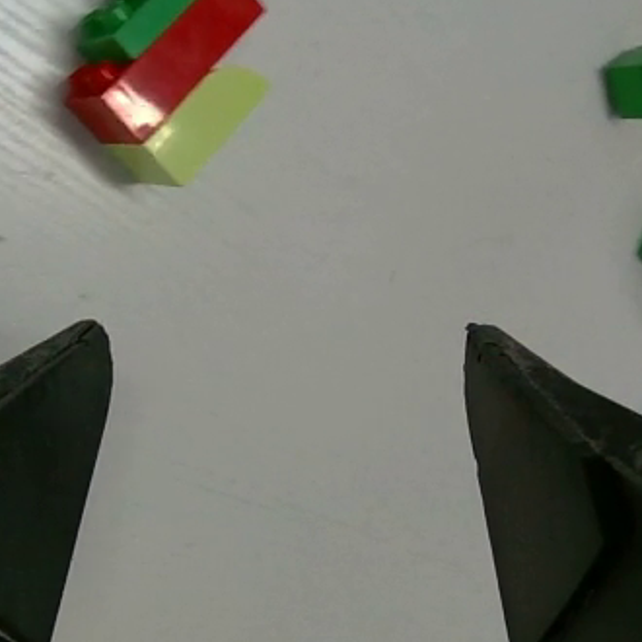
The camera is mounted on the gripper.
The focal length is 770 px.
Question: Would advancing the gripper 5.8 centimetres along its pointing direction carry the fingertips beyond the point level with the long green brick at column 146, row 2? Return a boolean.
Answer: False

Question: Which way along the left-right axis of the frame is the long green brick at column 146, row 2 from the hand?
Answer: Left.

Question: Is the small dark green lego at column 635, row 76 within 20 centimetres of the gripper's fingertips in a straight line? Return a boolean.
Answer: False

